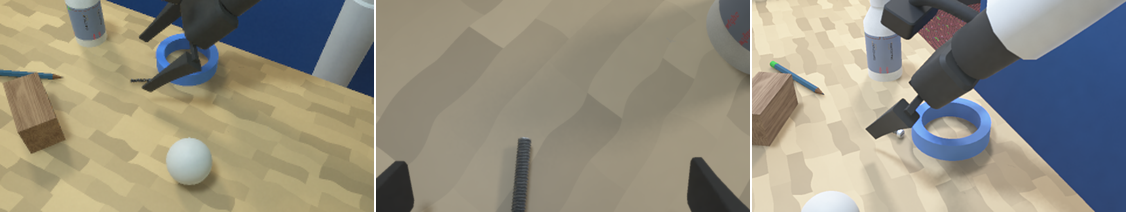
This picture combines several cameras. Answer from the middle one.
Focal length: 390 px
- Distance of point <468, 181> from the lens (inches)? Answer in a sentence.
- From the lens, point <468, 181> is about 6 inches away.
- Distance of the bolt at <518, 200> from the lens (inches)? Answer in a sentence.
- From the lens, the bolt at <518, 200> is about 6 inches away.
- Distance of point <467, 132> from the lens (inches)? Answer in a sentence.
- From the lens, point <467, 132> is about 7 inches away.
- Distance of point <624, 49> from the lens (inches)? Answer in a sentence.
- From the lens, point <624, 49> is about 8 inches away.
- Distance of point <588, 108> from the lens (inches)? Answer in a sentence.
- From the lens, point <588, 108> is about 7 inches away.
